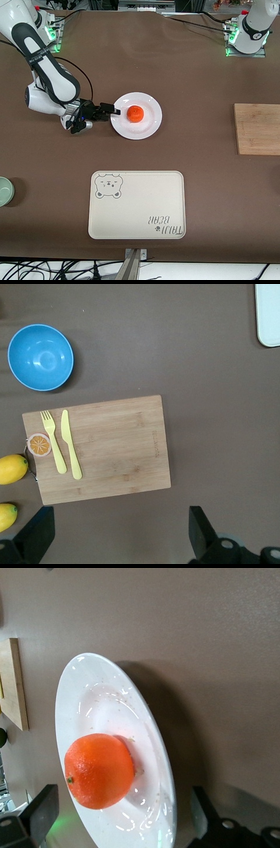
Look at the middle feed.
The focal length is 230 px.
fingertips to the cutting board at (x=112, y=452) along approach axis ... 394mm
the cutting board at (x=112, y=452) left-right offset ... Left: 50mm
